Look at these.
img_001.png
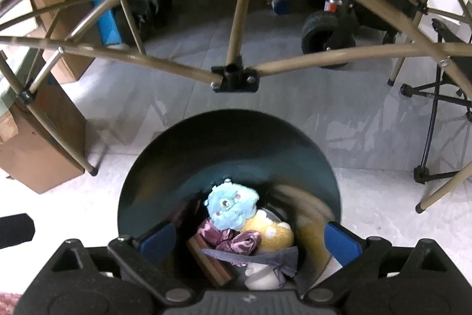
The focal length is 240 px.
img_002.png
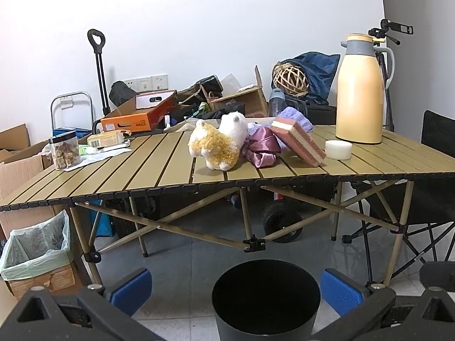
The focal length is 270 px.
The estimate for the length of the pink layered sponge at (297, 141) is 12.6 cm.
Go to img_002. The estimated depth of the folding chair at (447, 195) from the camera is 73.5 cm.
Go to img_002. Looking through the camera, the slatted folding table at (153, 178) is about 48.3 cm away.
